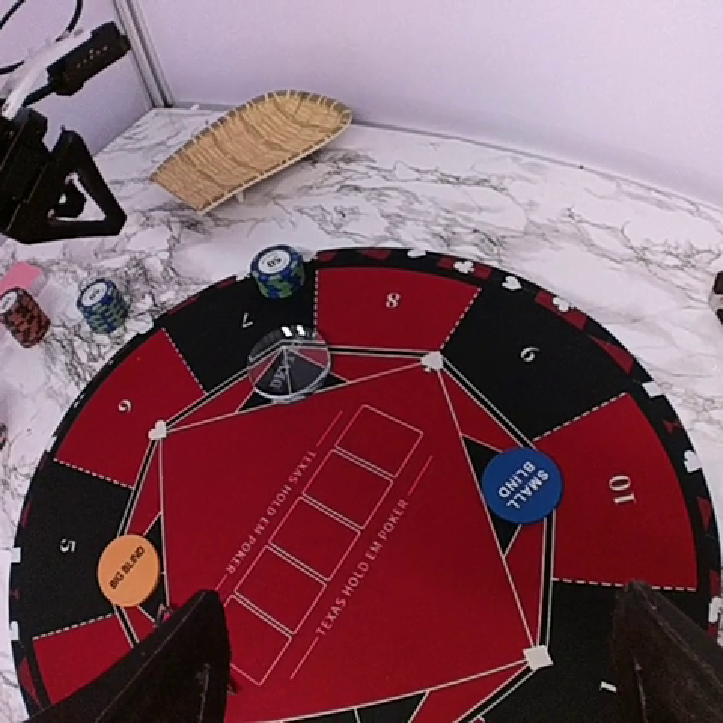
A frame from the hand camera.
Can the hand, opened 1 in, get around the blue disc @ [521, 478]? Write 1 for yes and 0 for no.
0
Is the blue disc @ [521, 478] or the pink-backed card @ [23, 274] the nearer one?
The blue disc.
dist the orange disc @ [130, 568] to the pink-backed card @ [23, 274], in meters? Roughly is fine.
Roughly 0.37 m.
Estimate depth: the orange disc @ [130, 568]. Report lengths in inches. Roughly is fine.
Roughly 11 in.
